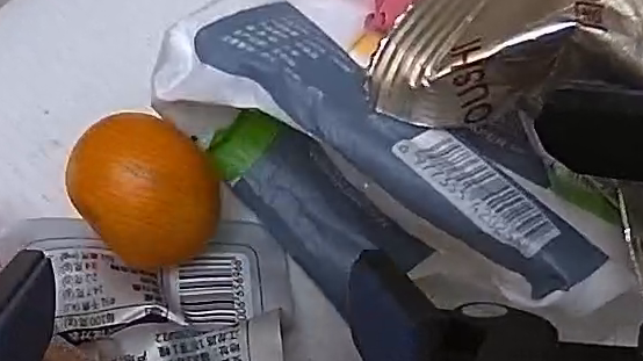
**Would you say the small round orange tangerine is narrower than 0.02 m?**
Nope

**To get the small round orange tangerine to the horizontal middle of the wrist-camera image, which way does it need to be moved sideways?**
Right

